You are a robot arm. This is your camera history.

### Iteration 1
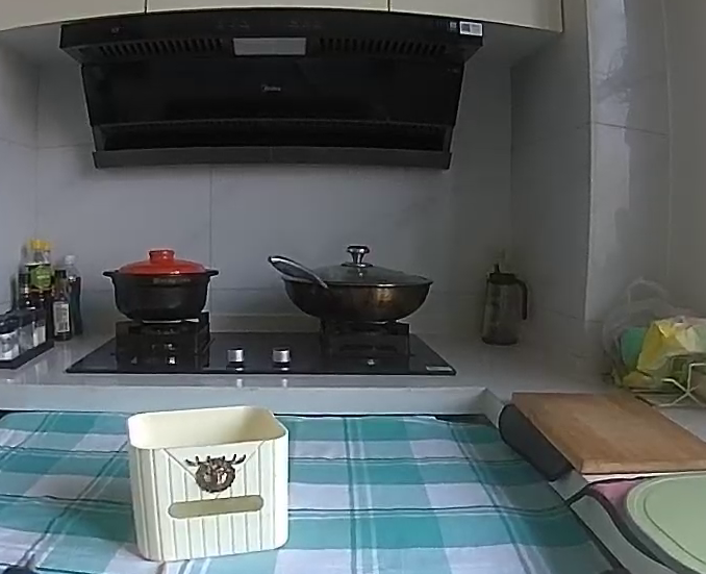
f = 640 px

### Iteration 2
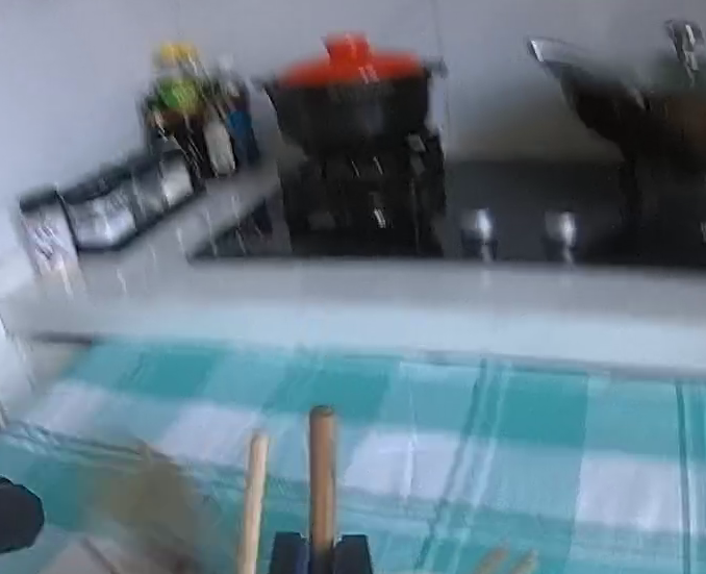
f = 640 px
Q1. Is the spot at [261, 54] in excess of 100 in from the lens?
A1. no

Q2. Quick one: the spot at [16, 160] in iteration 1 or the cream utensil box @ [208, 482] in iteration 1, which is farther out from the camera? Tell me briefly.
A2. That would be the spot at [16, 160] in iteration 1.

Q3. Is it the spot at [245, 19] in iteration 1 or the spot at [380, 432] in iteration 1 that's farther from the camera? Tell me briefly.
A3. It's the spot at [245, 19] in iteration 1.

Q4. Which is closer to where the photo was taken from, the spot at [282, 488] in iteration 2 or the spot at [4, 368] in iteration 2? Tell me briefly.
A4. The spot at [282, 488] in iteration 2 is nearer.

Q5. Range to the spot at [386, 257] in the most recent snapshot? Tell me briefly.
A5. Close to 26.8 in.

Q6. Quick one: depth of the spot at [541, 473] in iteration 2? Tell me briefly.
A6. The spot at [541, 473] in iteration 2 sits about 17.1 in away.

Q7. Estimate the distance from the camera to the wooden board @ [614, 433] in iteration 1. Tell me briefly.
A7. The wooden board @ [614, 433] in iteration 1 sits about 31.5 in away.

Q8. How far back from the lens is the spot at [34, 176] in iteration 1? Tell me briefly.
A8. I'd say 61.7 in.

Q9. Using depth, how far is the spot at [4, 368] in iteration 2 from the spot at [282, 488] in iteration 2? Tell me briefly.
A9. I'd say 19.9 in.

